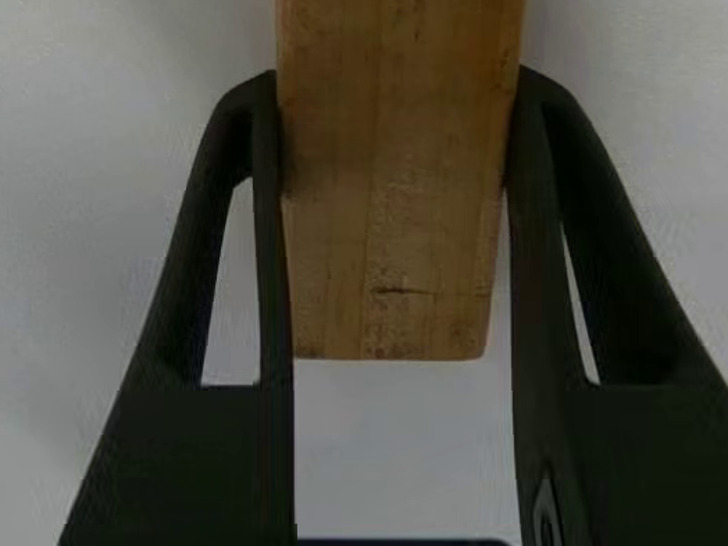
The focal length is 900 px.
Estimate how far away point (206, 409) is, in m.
0.095
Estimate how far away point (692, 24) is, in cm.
12.3
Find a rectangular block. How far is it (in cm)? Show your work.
Location: (399, 136)
Endpoints: (282, 137), (507, 137)
Size in pixels = 507 - 282 = 225 px
True size: about 3.4 cm
Distance from the camera = focal length * true size / size in pixels = 900 * 3.4 / 225 = 13.6 cm
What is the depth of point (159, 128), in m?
0.127
